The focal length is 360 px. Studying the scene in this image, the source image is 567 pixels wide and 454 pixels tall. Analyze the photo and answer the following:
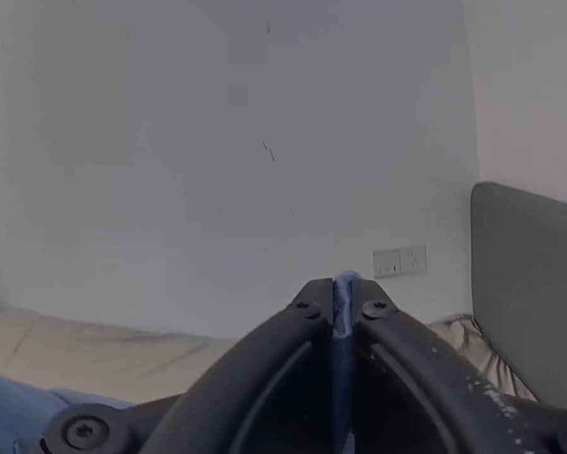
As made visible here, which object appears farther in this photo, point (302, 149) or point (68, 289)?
point (68, 289)

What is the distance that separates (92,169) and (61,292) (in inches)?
22.30

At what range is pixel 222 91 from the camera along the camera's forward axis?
3.630 feet

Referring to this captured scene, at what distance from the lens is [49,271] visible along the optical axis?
4.493 feet

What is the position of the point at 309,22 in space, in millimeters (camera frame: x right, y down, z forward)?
(68, -644, 1018)

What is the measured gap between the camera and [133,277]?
130.5 cm

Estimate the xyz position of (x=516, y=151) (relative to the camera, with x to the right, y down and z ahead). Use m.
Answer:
(0.611, -0.171, 0.800)

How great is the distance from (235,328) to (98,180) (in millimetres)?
715

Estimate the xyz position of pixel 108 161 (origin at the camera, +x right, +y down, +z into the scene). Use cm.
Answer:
(-63.7, -19.8, 121.5)

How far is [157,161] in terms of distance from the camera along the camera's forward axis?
1189mm

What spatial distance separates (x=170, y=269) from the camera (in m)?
1.275

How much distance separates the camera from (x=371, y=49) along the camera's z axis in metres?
1.015

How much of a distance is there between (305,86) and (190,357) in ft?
3.192

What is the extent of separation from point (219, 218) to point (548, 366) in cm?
102.8

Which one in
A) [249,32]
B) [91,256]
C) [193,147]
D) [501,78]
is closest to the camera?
[501,78]

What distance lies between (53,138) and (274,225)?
932 mm

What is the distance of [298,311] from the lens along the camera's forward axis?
9.8 centimetres

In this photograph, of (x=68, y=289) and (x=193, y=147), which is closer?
(x=193, y=147)

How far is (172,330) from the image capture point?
133.7 centimetres

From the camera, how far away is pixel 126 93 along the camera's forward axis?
114.9cm

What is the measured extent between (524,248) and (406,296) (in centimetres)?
52.8

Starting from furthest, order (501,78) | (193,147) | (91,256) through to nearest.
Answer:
(91,256) > (193,147) > (501,78)
